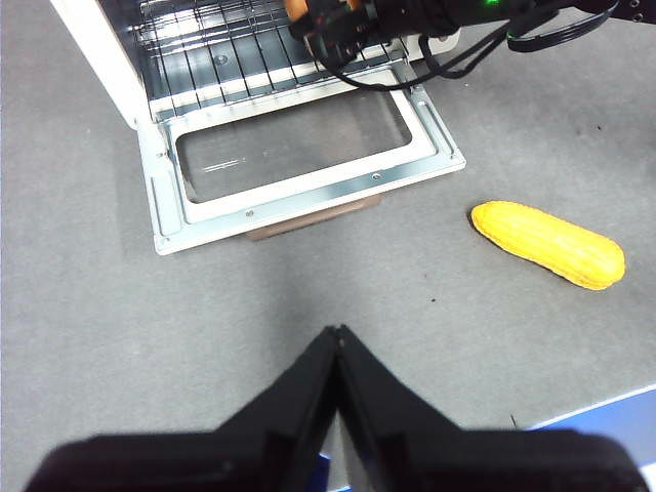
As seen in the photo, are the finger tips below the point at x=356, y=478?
No.
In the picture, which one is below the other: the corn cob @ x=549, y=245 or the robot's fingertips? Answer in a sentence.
The robot's fingertips appear below the corn cob @ x=549, y=245 in the picture.
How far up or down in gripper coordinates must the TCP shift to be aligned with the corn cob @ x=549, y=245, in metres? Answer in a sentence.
The up/down move of the end effector in its own frame that lines it up with the corn cob @ x=549, y=245 is 0.071 m down.
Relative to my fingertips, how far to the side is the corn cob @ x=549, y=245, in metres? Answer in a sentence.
Taken left-right from the claw, the corn cob @ x=549, y=245 is located 0.186 m right.
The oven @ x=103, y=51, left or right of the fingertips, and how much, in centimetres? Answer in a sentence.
The lateral move that lines the hand up with the oven @ x=103, y=51 is 20.1 cm left.
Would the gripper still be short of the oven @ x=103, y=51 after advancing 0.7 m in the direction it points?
No
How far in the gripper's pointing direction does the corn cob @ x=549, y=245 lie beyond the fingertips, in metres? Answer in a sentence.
Projected onto the approach axis, the distance from the fingertips to the corn cob @ x=549, y=245 comes to 0.277 m.
